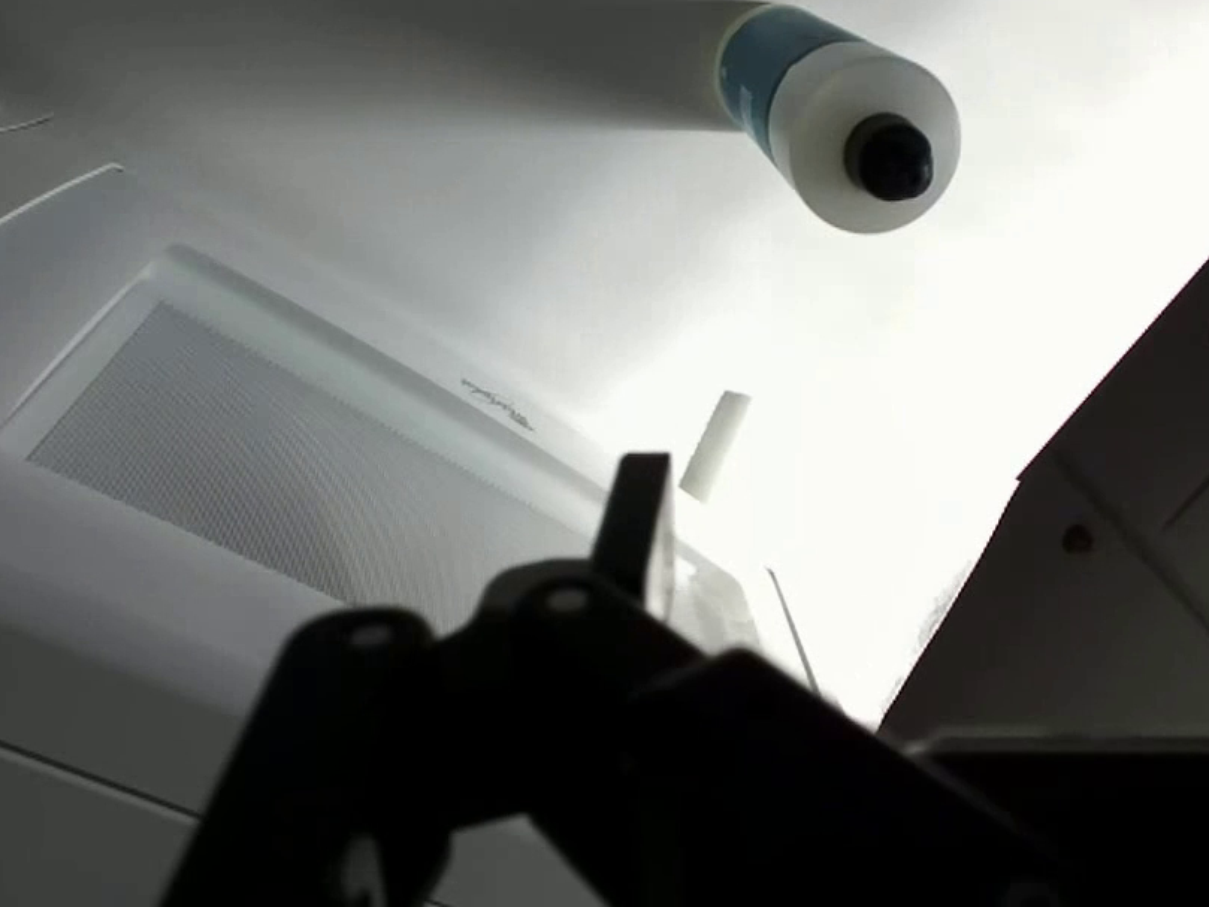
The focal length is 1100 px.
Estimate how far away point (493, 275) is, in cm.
54.8
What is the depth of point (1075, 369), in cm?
63.5
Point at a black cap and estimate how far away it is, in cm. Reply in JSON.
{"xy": [891, 159], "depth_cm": 35.6}
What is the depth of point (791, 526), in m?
0.64
